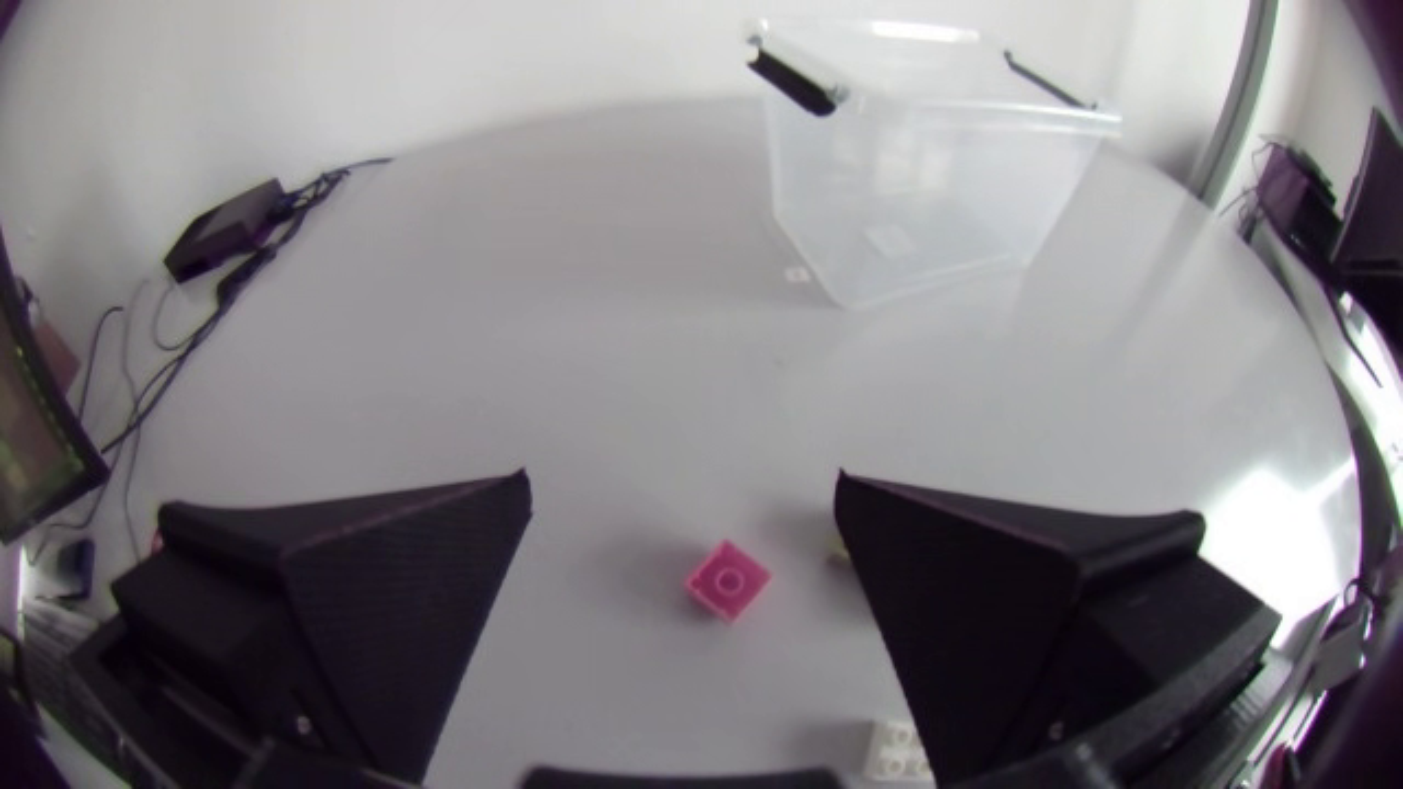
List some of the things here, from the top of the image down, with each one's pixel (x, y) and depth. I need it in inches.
1. clear plastic bin: [906, 156], 9.5 in
2. pink toy brick: [728, 579], 8.8 in

